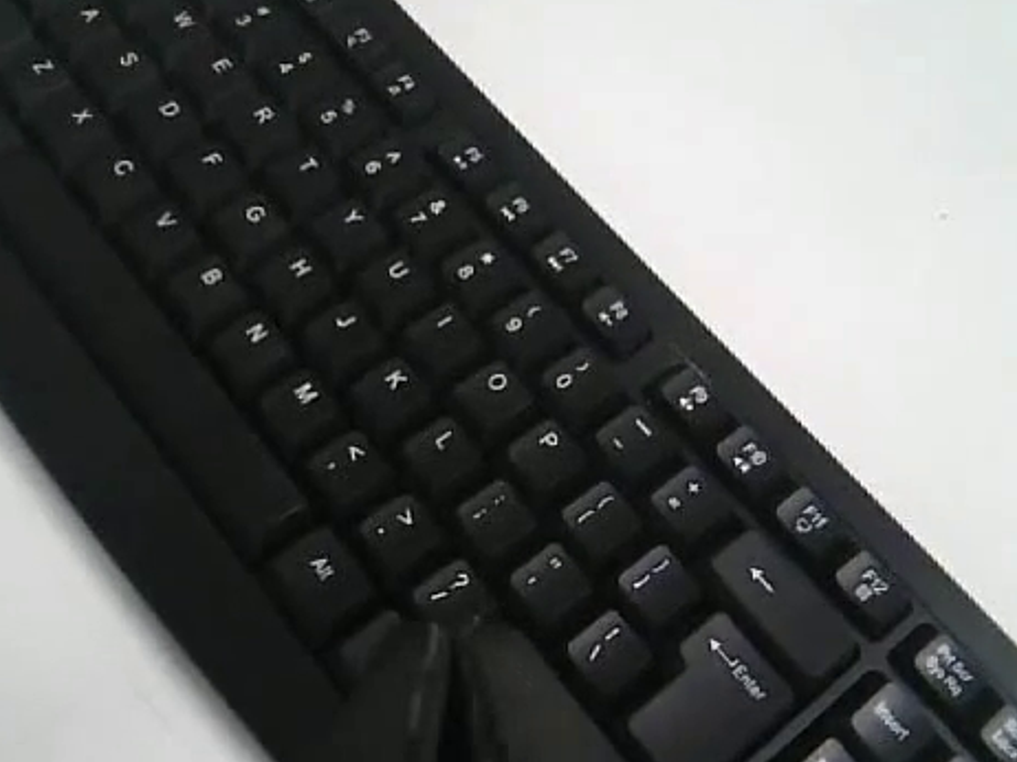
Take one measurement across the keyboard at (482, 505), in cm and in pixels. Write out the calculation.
Actual span ≈ 14.2 cm
Edge pixels: (252, 728), (686, 309)
Apparent span = sqrt((686 - 252)^2 + (728 - 309)^2) = 603 px
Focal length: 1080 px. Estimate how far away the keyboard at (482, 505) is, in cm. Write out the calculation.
Distance from the camera = focal length * actual span / apparent span = 1080 * 14.2 / 603 = 25.4 cm
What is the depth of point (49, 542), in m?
0.242
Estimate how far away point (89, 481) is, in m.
0.238
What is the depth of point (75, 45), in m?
0.278
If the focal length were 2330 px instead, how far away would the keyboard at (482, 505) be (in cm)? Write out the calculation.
Distance from the camera = focal length * actual span / apparent span = 2330 * 14.2 / 603 = 54.9 cm
